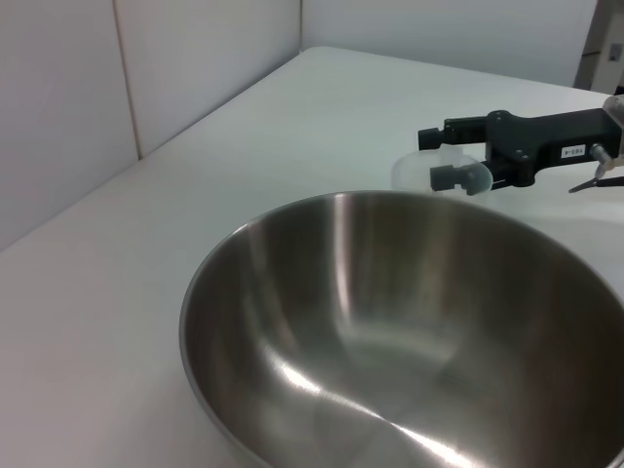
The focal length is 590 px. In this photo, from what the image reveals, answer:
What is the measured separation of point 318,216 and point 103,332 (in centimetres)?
16.5

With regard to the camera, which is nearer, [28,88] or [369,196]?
[369,196]

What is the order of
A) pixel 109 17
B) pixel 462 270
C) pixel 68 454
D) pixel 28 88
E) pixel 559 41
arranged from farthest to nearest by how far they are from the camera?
pixel 559 41
pixel 109 17
pixel 28 88
pixel 462 270
pixel 68 454

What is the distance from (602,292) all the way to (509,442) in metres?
0.096

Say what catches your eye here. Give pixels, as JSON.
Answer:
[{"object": "grain cup", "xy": [414, 173]}]

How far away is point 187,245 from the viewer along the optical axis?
1.584 ft

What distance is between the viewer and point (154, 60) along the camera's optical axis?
575 mm

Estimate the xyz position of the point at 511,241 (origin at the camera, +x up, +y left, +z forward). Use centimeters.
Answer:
(-0.3, -12.5, 36.2)

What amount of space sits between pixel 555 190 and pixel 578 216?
43 mm

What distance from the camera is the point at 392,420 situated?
345mm

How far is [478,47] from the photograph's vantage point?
82.1 cm

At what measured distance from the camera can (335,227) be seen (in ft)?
1.285

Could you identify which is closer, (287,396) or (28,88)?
(287,396)

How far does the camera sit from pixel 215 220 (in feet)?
1.677

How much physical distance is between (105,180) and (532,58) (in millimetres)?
586

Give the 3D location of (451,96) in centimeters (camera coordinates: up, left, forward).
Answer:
(17.2, -17.8, 72.8)

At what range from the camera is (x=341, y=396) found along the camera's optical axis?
0.358 meters

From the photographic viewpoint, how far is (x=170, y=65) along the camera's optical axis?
1.966 feet
